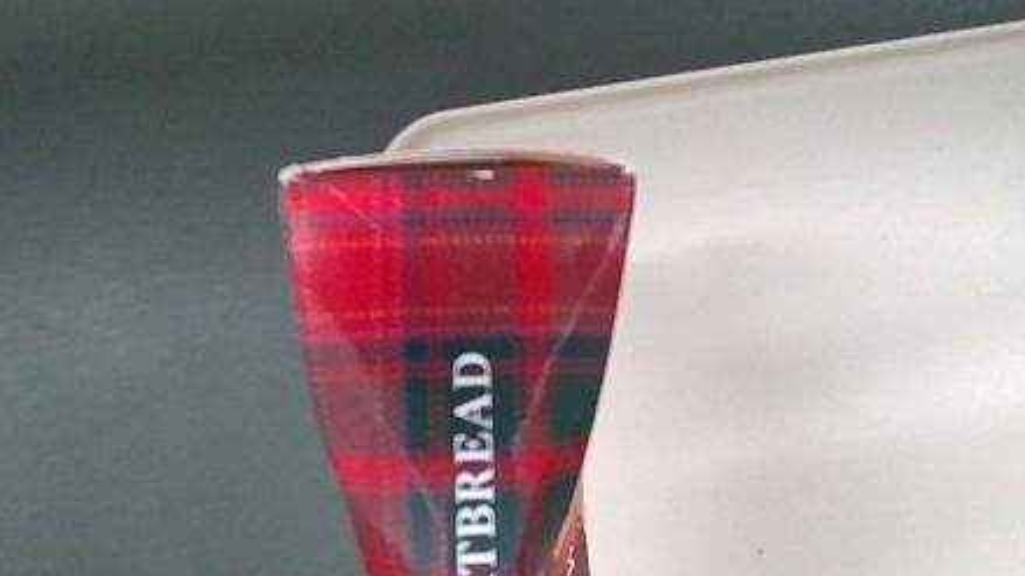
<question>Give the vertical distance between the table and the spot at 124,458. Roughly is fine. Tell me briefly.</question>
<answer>Its height is 0 inches.</answer>
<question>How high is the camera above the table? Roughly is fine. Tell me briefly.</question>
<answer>It's 15 inches up.</answer>
